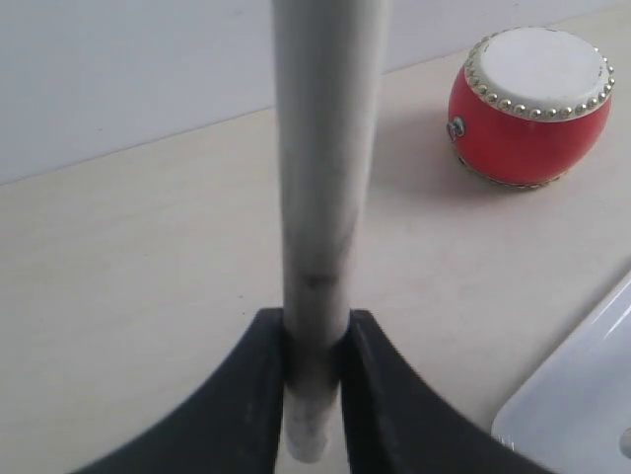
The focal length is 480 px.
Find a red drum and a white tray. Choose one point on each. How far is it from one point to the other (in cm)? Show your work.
Red drum: pixel (530, 98), depth: about 40.4 cm
White tray: pixel (566, 419), depth: about 35.6 cm
Offset in the image plane: about 24.4 cm
Depth offset = 40.4 - 35.6 = 4.8 cm
Total distance = sqrt(offset in the image plane^2 + depth offset^2) = sqrt(24.4^2 + 4.8^2) = 24.9 cm
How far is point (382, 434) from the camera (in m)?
0.068
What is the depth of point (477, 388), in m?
0.376
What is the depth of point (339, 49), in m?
0.060
